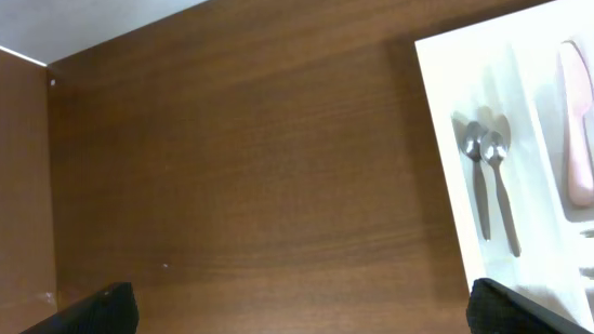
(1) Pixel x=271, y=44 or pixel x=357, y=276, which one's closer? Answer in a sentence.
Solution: Comparing pixel x=357, y=276 and pixel x=271, y=44, the smaller distance from the camera belongs to pixel x=357, y=276.
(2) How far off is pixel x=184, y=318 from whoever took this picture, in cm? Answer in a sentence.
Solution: From where the picture was taken, pixel x=184, y=318 is about 50.1 centimetres away.
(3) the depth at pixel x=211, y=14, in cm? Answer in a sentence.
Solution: Pixel x=211, y=14 lies at roughly 54.7 centimetres from the camera.
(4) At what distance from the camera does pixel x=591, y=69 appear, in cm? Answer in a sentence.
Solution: From the lens, pixel x=591, y=69 is about 35.9 centimetres away.
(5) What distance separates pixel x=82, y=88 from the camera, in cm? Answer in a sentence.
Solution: Seen from the camera, pixel x=82, y=88 lies at a depth of 62.3 centimetres.
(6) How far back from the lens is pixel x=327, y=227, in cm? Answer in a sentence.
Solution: The estimated depth of pixel x=327, y=227 from the camera is 44.7 centimetres.
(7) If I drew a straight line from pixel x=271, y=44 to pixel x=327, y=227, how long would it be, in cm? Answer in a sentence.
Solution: Measured point to point, pixel x=271, y=44 and pixel x=327, y=227 are 26.9 centimetres apart.
